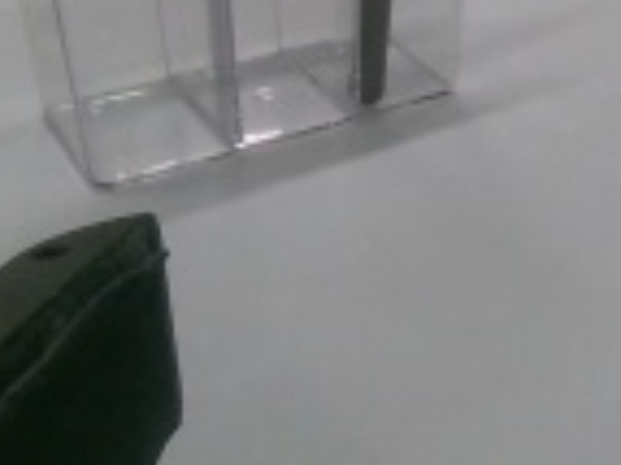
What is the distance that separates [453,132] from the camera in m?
0.312

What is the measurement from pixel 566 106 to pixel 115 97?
0.493 feet

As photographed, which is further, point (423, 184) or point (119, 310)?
point (423, 184)

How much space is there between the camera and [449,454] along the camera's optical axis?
20.6cm

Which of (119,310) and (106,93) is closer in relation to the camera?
(119,310)

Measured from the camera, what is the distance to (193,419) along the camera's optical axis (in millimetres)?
219

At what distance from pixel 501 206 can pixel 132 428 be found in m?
0.205

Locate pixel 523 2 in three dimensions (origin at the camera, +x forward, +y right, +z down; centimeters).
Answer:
(39.5, 9.1, -9.9)

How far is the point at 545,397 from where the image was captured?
0.709ft

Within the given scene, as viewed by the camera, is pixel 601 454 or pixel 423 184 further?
pixel 423 184

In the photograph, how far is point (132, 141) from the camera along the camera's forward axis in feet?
0.930

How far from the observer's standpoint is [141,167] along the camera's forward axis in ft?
0.947

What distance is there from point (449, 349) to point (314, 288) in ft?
0.135

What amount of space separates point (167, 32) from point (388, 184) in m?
0.076

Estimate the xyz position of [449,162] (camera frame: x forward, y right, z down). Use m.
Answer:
(0.297, 0.044, -0.022)

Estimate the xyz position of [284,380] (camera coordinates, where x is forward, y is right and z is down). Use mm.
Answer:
(227, -5, 34)

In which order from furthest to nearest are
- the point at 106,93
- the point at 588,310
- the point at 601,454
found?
the point at 106,93 > the point at 588,310 > the point at 601,454

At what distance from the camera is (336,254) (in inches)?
10.34

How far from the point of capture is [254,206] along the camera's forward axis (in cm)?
28.3

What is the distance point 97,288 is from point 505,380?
155 mm

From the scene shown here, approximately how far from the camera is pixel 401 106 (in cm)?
32.3

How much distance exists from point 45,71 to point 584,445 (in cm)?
19.1

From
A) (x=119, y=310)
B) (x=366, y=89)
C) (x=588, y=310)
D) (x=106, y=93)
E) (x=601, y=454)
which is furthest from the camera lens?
(x=366, y=89)
